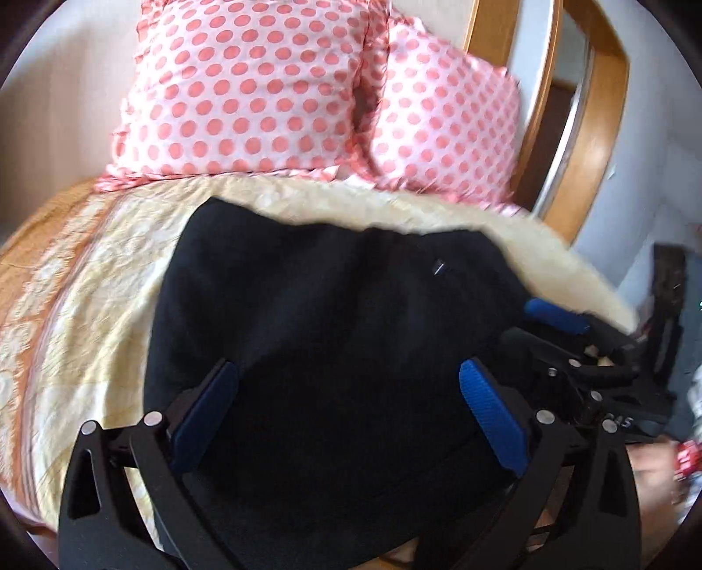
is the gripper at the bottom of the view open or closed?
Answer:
it looks open
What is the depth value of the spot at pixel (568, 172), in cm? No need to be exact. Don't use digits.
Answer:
One hundred nineteen centimetres.
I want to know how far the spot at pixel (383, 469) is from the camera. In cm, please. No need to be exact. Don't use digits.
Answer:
Ten centimetres.
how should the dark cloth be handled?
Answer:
pinch a good bit of the fabric and lift it slowly so it doesn't slip or bunch up.
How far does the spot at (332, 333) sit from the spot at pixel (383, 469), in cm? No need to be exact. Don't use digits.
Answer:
Eight centimetres.
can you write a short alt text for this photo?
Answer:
a black piece of fabric in front of a gripper with blue pads, with polka dot pillows on a bed behind it.
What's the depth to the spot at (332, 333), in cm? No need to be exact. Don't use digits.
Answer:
Fourteen centimetres.
